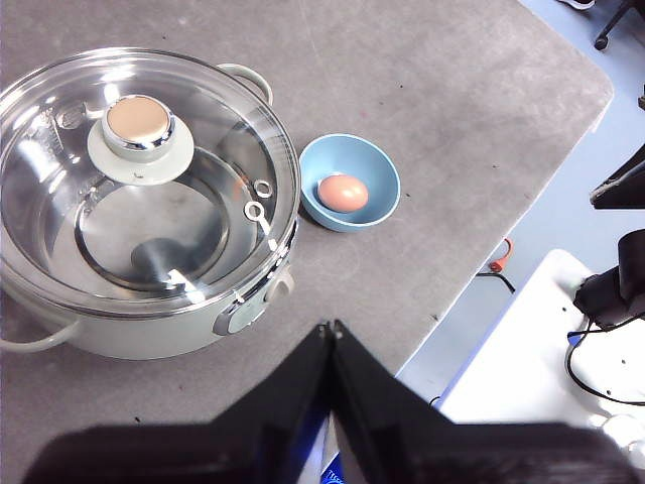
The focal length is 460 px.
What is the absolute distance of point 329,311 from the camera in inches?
19.40

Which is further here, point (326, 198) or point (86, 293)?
point (326, 198)

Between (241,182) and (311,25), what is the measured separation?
0.344 m

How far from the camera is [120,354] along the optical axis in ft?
1.238

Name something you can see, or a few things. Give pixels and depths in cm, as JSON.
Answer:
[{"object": "plate", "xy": [384, 177], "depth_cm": 53.2}, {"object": "egg", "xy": [344, 193], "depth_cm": 50.9}]

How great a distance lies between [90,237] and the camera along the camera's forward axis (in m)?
0.412

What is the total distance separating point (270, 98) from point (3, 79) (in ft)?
1.048

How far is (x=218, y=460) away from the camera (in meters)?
0.052

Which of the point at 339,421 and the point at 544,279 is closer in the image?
the point at 339,421

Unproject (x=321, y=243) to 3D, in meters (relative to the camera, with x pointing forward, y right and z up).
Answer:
(0.526, -0.009, -0.001)

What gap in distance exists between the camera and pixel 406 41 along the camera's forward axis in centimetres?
71.8

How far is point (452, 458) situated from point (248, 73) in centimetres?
44.8

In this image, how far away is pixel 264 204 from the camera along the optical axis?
0.399 metres

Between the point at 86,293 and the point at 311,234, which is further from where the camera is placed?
the point at 311,234

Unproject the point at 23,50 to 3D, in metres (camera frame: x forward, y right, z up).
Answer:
(0.532, -0.356, 0.223)

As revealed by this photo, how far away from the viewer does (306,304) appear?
490 millimetres

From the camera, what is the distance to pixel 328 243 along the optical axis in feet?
1.733

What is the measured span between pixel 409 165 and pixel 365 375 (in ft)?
1.773
